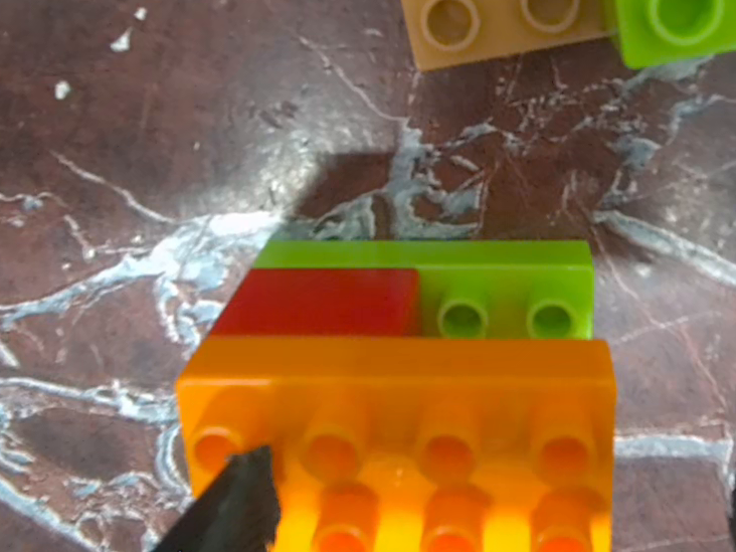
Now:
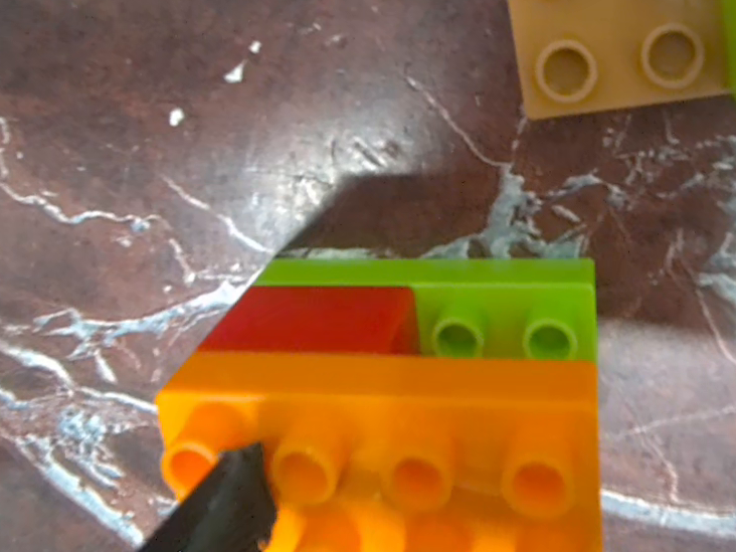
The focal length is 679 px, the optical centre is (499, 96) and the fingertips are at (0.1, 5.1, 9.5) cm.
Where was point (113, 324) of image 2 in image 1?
[10, 307]
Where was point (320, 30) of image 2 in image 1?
out of view
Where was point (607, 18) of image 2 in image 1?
out of view
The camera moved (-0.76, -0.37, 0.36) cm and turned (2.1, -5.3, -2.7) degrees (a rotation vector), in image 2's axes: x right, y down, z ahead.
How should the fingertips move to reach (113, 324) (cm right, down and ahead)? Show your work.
Same point in image 1: (10, 307)
Lens distortion: small
Corrected for the turn = (10, 307) rotated by (-2.1, 5.3, 2.7) degrees = (86, 300)
Parallax in x = 86 - 113 = -27 px
Pixels from centre = 86 - 499 = -413 px
Depth = (focal length * move right - pixels from centre * move ahead) / parallax = (679 * (-0.76) - (-413) * 0.36) / (-27) = (-516.04 - (-148.68)) / (-27) = -367.36 / (-27) = 13.6 cm
Right of the camera: about -7.8 cm
Down from the camera: about 4.3 cm
Offset = (right, down, depth) - fingertips = (-7.8, 4.3, 13.6) - (0.1, 5.1, 9.5) = (-7.9, -0.8, 4.1) cm
If I closed now, would that point be between the fingertips? no
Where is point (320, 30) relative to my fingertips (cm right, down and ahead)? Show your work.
Same point in image 1: out of view, so can't triangulate
Depth by eye: about 12.2 cm
Right of the camera = (x - centre x) * depth / focal length = (320 - 499) * 12.2 / 679 = -3.2 cm
Down from the camera = (y - centre y) * depth / focal length = (30 - 96) * 12.2 / 679 = -1.2 cm
Offset = (right, down, depth) - fingertips = (-3.2, -1.2, 12.2) - (0.1, 5.1, 9.5) = (-3.3, -6.3, 2.7) cm
If I closed now, would that point be between the fingertips? no
